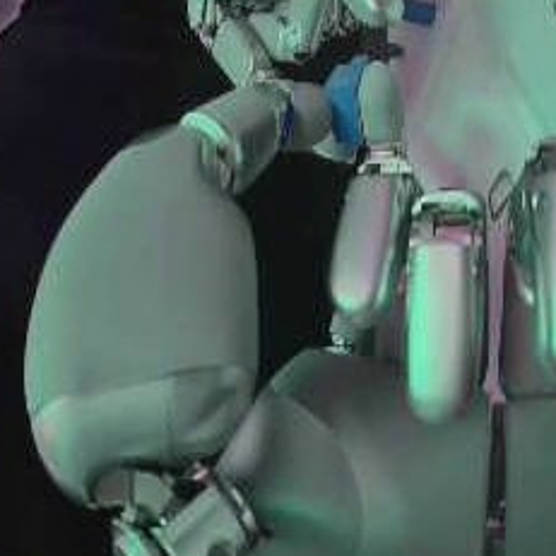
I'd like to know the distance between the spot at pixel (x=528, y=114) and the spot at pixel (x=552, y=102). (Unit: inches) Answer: Somewhere around 0.7 in.
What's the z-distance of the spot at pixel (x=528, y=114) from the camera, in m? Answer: Close to 0.119 m.
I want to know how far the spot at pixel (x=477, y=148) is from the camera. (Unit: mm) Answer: Around 168 mm.
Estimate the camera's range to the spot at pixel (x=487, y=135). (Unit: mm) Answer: The spot at pixel (x=487, y=135) sits about 157 mm away.
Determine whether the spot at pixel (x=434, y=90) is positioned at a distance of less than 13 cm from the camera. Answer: no
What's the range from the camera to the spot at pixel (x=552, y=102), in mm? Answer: Somewhere near 100 mm.
